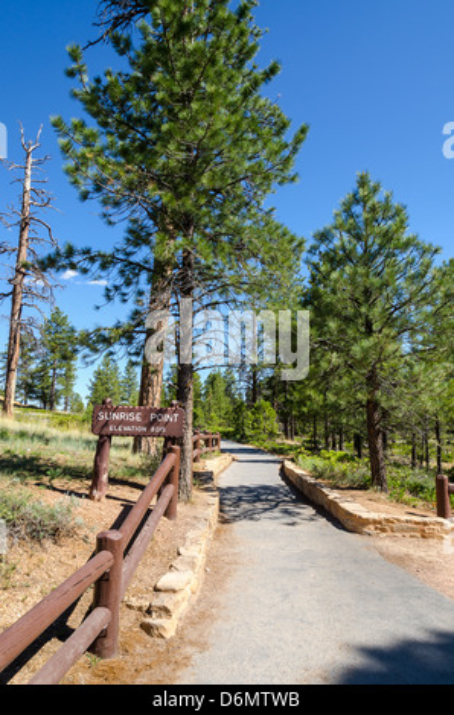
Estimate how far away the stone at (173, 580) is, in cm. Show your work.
Edges: (157, 582), (191, 582)
True size ≈ 33.1 cm
Size in pixels = 191 − 157 = 34 px
Focal length ≈ 420 px
Distance from the camera = focal length × true size ÷ size in pixels = 420 × 33.1 ÷ 34 = 408.9 cm
